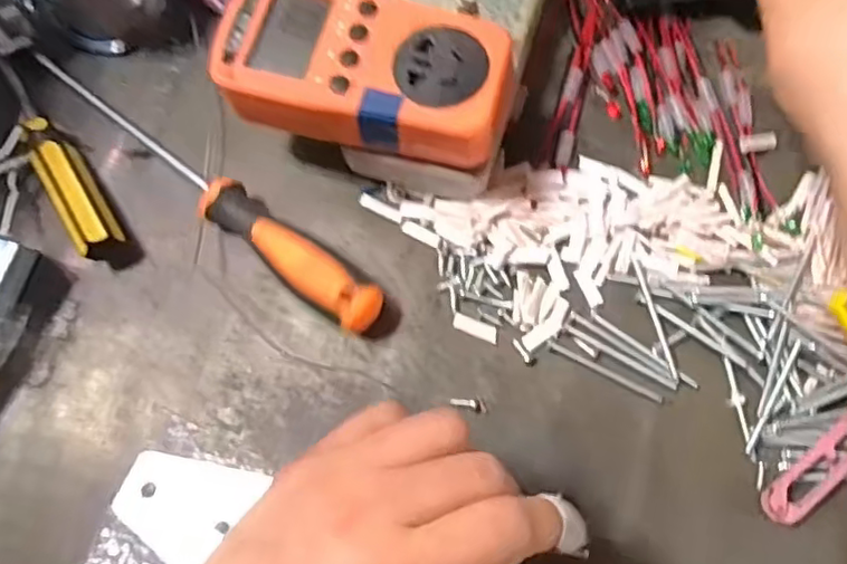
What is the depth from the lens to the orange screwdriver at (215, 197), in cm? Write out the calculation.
Edges: (34, 57), (385, 317)
Actual size across the line of sight ≈ 21.6 cm
Apparent size = √((385 - 34)² + (317 - 57)²) = 437 px
Focal length ≈ 660 px
Distance from the camera = focal length · actual size / apparent size = 660 · 21.6 / 437 = 32.6 cm
